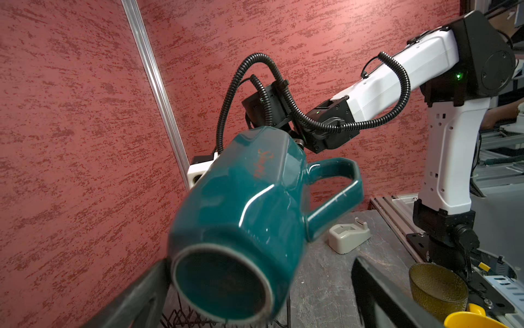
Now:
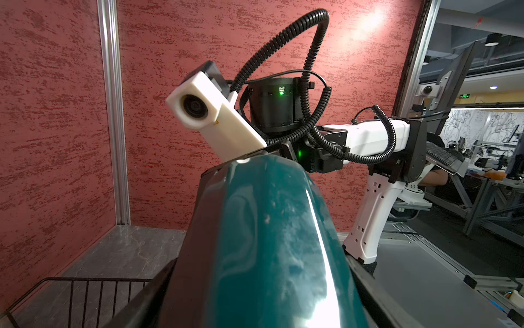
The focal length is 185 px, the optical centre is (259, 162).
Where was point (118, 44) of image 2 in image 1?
[162, 83]
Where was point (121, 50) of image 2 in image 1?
[166, 87]
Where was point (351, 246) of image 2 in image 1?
[427, 198]
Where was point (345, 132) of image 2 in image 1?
moved
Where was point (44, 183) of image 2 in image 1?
[142, 203]
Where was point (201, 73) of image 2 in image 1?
moved
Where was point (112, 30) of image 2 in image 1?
[156, 74]
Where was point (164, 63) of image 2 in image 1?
[198, 83]
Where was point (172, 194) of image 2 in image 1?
hidden
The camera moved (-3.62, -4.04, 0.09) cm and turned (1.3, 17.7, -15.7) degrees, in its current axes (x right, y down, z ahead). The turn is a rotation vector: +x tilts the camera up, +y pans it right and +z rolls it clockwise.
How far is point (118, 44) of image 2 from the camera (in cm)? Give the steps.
Match in image 1: (162, 83)
Lens distortion: small, but non-square pixels can throw off triangulation
Depth by eye ~ 59.7 cm
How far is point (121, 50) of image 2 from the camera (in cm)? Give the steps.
Match in image 1: (166, 87)
Lens distortion: small, but non-square pixels can throw off triangulation
Depth by eye ~ 60.5 cm
